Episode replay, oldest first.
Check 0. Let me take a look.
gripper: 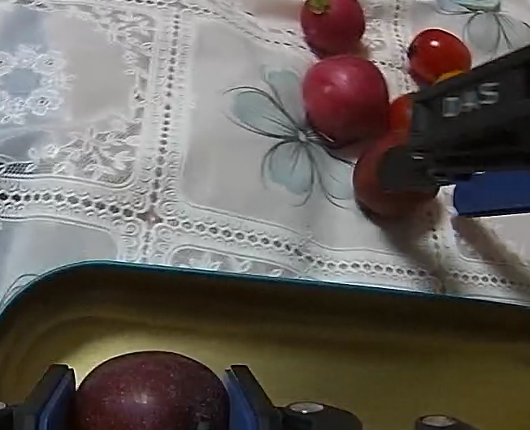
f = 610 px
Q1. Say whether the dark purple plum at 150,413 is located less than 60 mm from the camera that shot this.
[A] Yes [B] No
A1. B

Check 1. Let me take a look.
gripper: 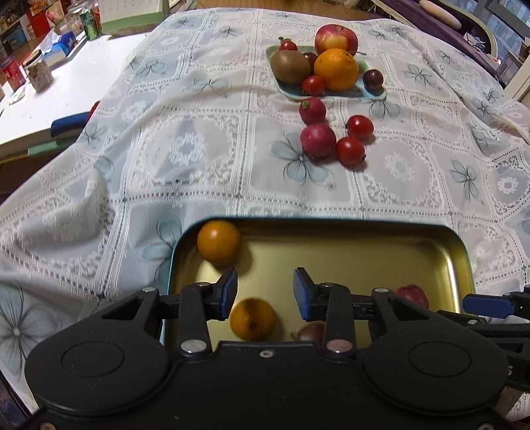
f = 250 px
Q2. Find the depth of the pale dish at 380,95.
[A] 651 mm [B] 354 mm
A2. B

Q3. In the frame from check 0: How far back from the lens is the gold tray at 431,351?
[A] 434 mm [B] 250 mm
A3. B

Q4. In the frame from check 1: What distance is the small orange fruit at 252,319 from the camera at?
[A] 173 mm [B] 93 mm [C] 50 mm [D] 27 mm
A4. A

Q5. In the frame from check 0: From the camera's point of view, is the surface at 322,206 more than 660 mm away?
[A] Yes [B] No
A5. B

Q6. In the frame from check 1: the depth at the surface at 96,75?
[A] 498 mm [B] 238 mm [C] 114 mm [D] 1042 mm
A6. A

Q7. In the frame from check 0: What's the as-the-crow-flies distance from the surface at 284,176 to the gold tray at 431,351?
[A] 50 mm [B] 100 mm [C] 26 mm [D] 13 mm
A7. B

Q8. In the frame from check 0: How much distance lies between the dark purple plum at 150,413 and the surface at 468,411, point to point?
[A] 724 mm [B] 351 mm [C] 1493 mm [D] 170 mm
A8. D

